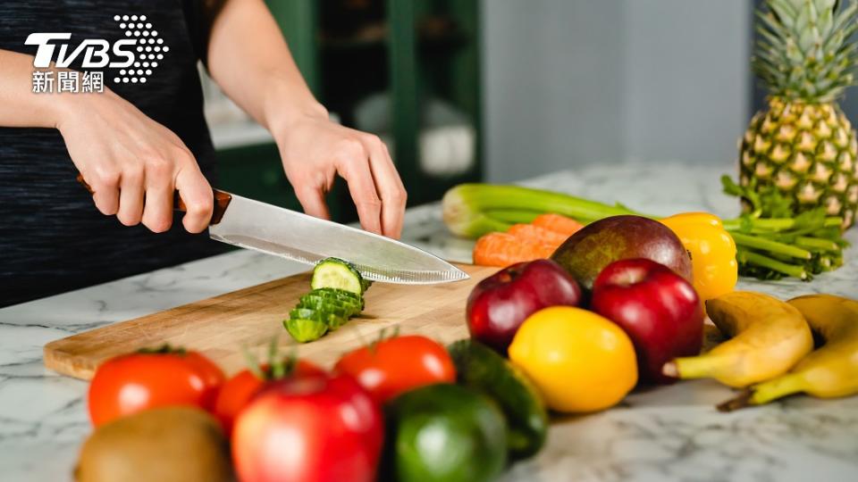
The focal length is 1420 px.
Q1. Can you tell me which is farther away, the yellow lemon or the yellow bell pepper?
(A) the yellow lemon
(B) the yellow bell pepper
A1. (B)

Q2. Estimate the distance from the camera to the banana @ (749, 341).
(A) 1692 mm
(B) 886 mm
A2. (B)

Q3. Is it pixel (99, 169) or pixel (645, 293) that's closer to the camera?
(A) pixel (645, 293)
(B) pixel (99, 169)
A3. (A)

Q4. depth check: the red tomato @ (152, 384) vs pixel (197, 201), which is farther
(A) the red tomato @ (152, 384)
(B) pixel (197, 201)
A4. (B)

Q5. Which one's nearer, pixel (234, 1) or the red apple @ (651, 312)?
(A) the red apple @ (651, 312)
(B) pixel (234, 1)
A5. (A)

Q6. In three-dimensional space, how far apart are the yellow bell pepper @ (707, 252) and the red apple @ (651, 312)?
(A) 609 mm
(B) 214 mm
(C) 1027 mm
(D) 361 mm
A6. (B)

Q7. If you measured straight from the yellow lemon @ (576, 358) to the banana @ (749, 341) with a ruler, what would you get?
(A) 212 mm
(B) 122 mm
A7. (B)

